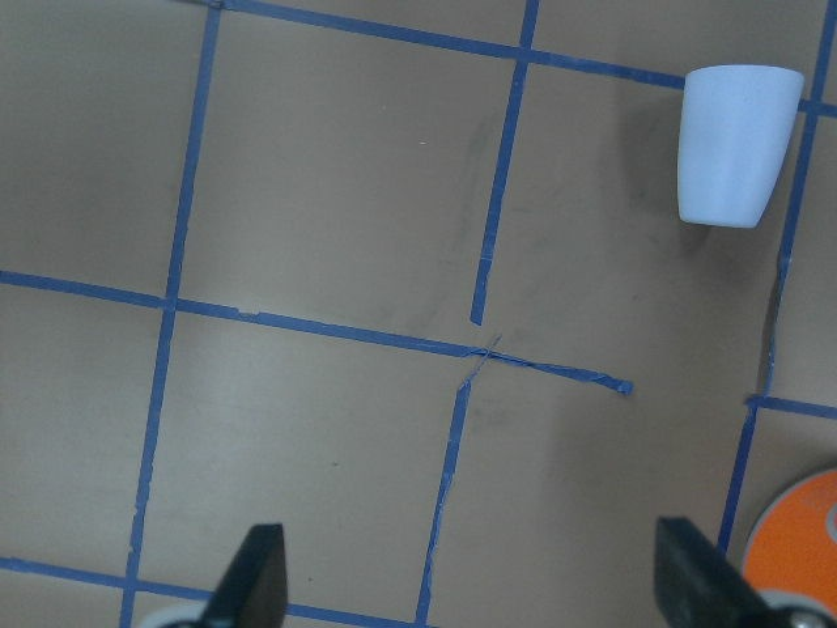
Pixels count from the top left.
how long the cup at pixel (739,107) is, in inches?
roughly 4.3 in
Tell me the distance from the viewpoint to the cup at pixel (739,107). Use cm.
roughly 41.7 cm
